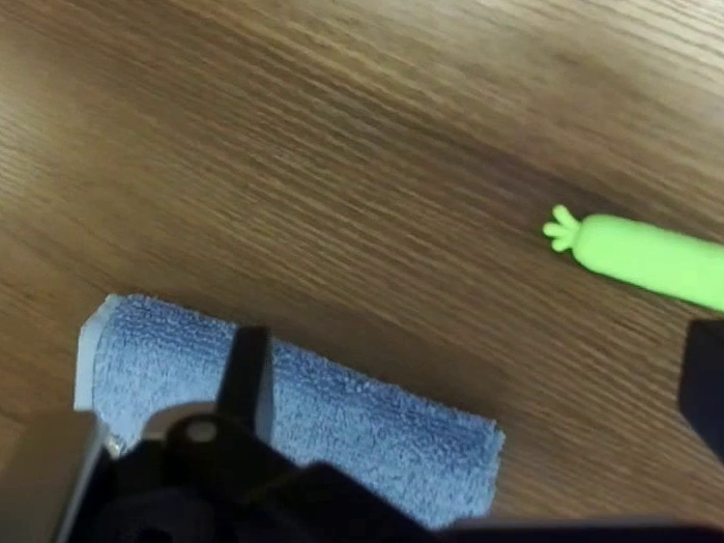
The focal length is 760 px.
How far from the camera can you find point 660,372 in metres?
0.275

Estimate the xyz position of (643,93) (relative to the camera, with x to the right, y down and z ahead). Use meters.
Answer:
(0.096, -0.061, 0.262)

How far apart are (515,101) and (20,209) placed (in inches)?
7.97

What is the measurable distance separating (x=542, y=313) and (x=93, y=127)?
0.187 metres

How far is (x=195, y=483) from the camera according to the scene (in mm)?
106

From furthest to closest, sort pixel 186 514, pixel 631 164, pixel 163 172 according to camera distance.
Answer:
pixel 163 172 → pixel 631 164 → pixel 186 514

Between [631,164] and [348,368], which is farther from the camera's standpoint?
[348,368]

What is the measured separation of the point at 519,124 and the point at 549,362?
0.088 meters

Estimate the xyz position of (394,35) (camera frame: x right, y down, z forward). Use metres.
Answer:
(0.011, -0.084, 0.271)

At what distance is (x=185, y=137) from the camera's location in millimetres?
291

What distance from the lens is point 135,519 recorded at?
103 mm

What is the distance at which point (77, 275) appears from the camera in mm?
312

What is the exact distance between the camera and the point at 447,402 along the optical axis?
294mm

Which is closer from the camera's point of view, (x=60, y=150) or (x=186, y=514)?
(x=186, y=514)

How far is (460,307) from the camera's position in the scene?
0.934 feet

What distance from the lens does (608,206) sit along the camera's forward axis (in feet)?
0.883

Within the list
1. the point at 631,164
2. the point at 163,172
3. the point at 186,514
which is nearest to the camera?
the point at 186,514

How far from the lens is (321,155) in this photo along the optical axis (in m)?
0.283

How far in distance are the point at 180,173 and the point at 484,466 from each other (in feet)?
0.519

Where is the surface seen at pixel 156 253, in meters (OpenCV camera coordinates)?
(-0.082, -0.007, 0.303)

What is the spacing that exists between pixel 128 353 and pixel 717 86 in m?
0.228

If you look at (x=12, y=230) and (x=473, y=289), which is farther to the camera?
(x=12, y=230)

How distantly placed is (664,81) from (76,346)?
0.250 m
